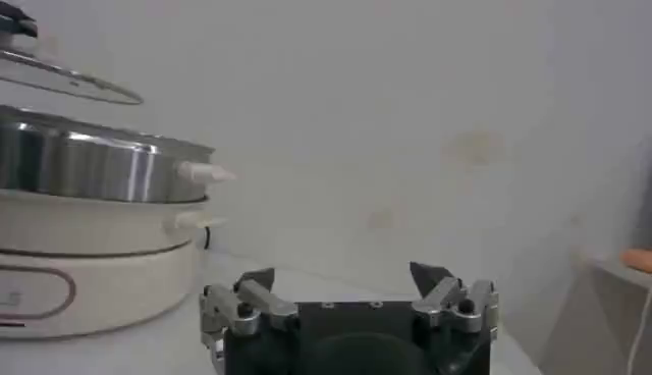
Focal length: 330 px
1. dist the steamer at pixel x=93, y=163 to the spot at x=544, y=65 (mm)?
726 mm
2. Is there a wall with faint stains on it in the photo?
Yes, the pale wall has a few faint brownish stains.
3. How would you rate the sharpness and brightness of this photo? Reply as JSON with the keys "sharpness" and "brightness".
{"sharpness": "slightly blurry", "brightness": "somewhat dim"}
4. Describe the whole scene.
A dark gripper with two metal-jointed fingers reaches in from the bottom of the view, over a white surface. On the left stands a cream-coloured electric cooking appliance with a shiny metal section and a glass lid above it. Behind them is a plain pale wall with a few faint stains, and part of an orange object shows at the right edge.
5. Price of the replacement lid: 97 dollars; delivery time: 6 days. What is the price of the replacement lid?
97 dollars
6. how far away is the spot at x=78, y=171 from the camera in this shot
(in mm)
315 mm
